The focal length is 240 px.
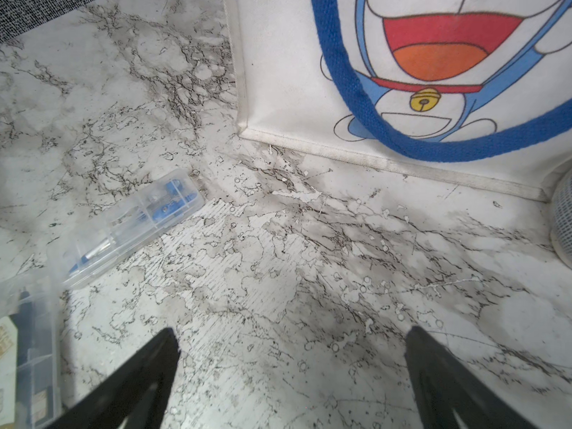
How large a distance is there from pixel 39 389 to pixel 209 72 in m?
0.331

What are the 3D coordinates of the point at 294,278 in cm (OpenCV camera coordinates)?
(0.7, 5.0, 20.3)

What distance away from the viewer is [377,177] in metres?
0.244

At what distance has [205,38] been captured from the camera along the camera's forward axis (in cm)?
35.5

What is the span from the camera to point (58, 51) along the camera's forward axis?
349 mm

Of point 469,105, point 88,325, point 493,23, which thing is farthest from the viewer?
point 88,325

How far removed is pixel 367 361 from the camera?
0.176 meters

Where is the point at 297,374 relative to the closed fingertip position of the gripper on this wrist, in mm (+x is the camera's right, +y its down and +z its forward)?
(6, 58, 78)

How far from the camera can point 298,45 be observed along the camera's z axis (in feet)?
0.590

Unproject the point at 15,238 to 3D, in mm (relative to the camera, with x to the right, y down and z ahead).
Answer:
(-248, 21, 225)

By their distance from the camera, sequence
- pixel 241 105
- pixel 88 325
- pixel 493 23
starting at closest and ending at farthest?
pixel 493 23
pixel 88 325
pixel 241 105

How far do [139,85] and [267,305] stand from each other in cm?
30.9

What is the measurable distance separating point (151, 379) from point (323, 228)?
164 mm

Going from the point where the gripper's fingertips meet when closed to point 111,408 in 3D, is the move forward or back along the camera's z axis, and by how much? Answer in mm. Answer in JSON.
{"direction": "back", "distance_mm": 29}

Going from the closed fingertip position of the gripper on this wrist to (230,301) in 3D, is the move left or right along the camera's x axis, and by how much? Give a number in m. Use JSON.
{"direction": "left", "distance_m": 0.047}

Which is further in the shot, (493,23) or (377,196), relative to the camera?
(377,196)

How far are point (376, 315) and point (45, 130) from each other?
398mm

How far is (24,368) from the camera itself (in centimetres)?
16.9

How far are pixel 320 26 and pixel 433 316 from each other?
8.03 inches

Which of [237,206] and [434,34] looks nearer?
[434,34]

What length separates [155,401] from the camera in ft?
0.284

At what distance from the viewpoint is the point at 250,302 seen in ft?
0.643

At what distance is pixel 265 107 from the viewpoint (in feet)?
0.776

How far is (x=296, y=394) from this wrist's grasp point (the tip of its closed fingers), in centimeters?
10.0

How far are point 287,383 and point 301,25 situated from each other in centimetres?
23.8

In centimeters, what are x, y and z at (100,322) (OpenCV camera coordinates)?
(-14.5, 7.9, 19.3)
